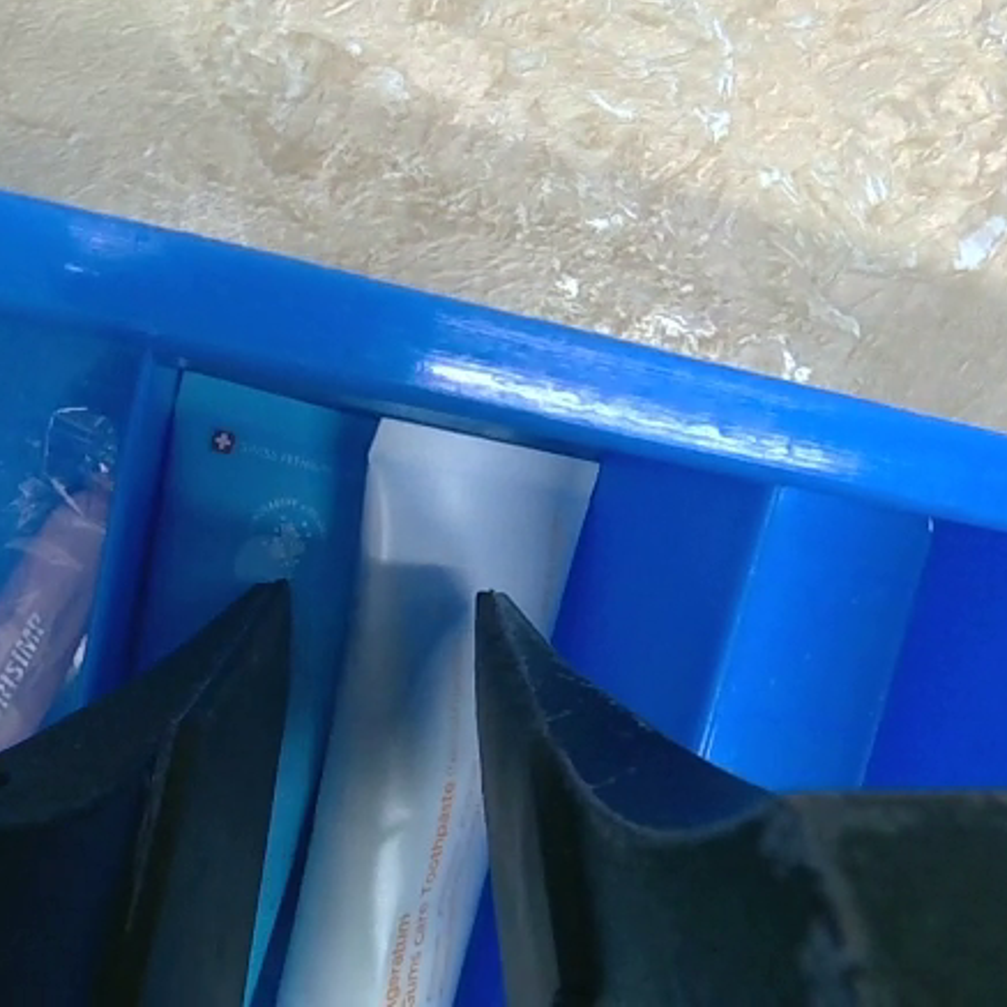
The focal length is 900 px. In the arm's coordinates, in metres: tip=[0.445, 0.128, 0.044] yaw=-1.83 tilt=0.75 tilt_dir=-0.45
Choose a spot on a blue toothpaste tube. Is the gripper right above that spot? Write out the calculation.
Blue toothpaste tube: at (231, 535)
Going straight down, the gripper lands at: (376, 603)
Offset right in the image ≈ -0.024 m
Offset up in the image ≈ 0.011 m
Image right, in the arm's axes = (cos(yaw), sin(yaw)) = (cos(-1.83), sin(-1.83)) = (-0.256, -0.967)
Image up, in the arm's axes = (-sin(yaw), cos(yaw)) = (0.967, -0.256)
Move = offset right · image right + offset up · image up = -0.024 · (-0.256, -0.967) + 0.011 · (0.967, -0.256) = (0.017, 0.020) m
Target = tip + move = (0.445, 0.128) + (0.017, 0.020) = (0.462, 0.148) m
Length of the move = √(0.017² + 0.020²) = 0.026 m
Lined up (within 0.02 m)? 0.026 ≥ 0.02, so no
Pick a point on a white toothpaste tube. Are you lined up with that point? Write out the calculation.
White toothpaste tube: at (427, 662)
Going straight down, the gripper lands at: (376, 603)
Offset right in the image ≈ 0.009 m
Offset up in the image ≈ -0.011 m
Image right, in the arm's axes = (cos(yaw), sin(yaw)) = (cos(-1.83), sin(-1.83)) = (-0.256, -0.967)
Image up, in the arm's axes = (-sin(yaw), cos(yaw)) = (0.967, -0.256)
Move = offset right · image right + offset up · image up = 0.009 · (-0.256, -0.967) + (-0.011) · (0.967, -0.256) = (-0.013, -0.006) m
Target = tip + move = (0.445, 0.128) + (-0.013, -0.006) = (0.432, 0.122) m
Length of the move = √((-0.013)² + (-0.006)²) = 0.014 m
Lined up (within 0.02 m)? 0.014 < 0.02, so yes
